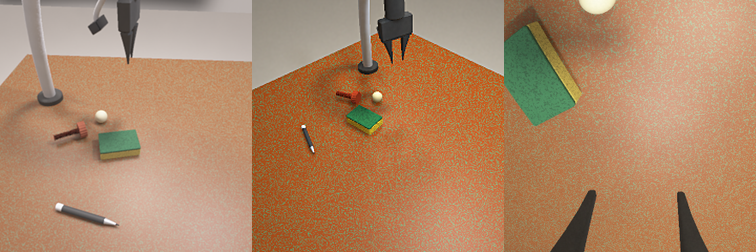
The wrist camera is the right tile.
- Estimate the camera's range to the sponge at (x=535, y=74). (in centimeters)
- The camera is 25.6 centimeters from the sponge at (x=535, y=74).
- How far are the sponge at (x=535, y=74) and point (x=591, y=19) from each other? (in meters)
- The distance is about 0.090 meters.
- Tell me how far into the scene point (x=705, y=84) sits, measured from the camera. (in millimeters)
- I'd say 277 millimeters.
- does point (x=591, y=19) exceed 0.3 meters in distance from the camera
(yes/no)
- No.
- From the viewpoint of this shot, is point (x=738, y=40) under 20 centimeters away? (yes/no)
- No.
